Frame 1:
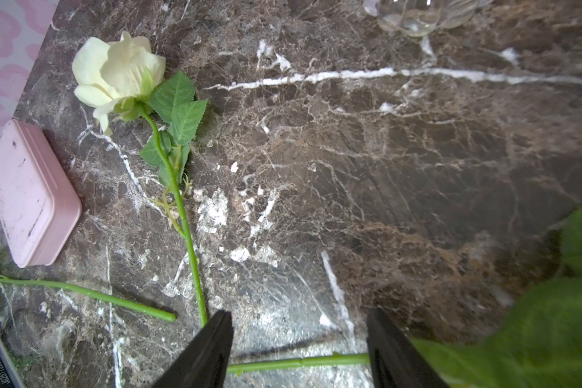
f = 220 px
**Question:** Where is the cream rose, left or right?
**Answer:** left

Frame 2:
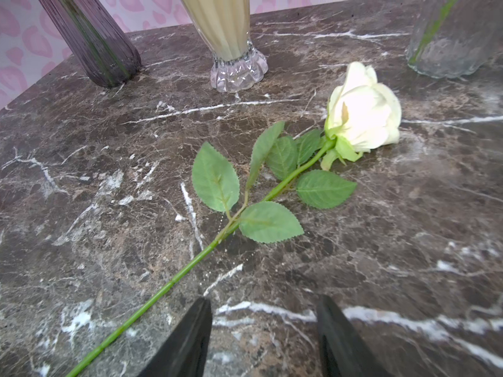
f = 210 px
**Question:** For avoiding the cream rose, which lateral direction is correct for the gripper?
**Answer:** left

